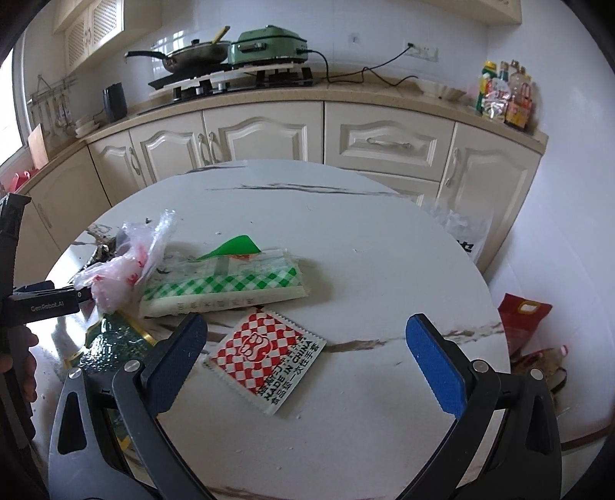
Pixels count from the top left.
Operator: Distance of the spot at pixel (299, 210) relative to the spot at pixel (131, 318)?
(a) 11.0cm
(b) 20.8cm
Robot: b
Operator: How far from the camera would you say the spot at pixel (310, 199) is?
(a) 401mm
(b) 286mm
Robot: b
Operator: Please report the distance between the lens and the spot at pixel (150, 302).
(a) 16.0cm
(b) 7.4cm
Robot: a
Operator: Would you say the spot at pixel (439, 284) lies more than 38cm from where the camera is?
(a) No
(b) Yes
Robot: a
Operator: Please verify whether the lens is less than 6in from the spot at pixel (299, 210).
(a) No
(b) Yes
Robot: a
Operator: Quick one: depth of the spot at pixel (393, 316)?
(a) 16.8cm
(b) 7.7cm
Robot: a
